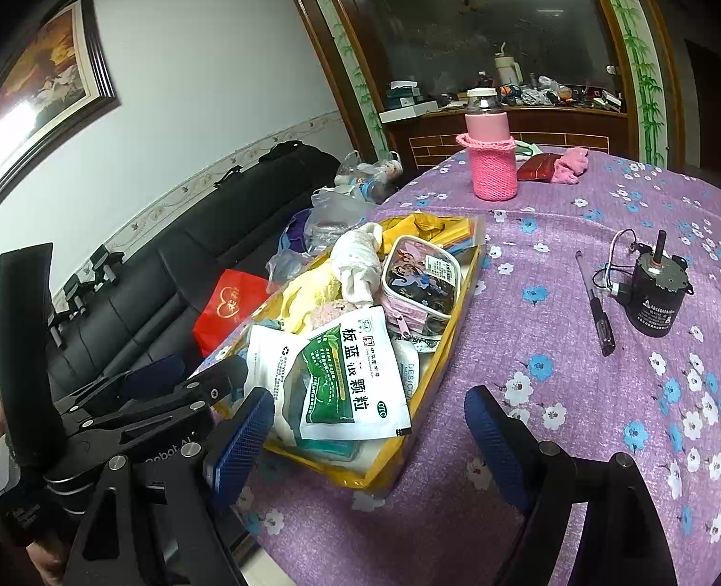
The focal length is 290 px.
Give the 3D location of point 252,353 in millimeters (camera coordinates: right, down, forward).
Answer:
(-87, 47, 218)

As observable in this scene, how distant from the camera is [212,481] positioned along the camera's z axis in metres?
0.059

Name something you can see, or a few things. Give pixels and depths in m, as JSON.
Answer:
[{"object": "pink pencil pouch", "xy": [423, 281], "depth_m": 0.227}, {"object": "packet", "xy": [350, 380], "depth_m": 0.163}]

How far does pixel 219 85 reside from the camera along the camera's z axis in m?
1.058

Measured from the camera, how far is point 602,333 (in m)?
0.178

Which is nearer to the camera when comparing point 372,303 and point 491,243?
point 372,303

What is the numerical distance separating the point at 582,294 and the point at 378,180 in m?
1.064

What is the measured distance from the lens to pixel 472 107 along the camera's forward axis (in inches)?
13.87

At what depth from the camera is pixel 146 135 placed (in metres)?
0.889

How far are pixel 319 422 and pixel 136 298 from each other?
1014 mm

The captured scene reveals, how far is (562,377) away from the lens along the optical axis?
0.171 metres

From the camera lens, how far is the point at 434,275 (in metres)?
0.241

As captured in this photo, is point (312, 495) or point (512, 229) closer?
point (312, 495)

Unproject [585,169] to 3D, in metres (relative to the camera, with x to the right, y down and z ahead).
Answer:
(0.452, -0.261, 0.420)

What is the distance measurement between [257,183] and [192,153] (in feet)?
1.253

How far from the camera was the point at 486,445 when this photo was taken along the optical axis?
0.080 metres

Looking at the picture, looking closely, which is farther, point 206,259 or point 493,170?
point 206,259

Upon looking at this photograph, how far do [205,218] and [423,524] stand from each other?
1192 mm
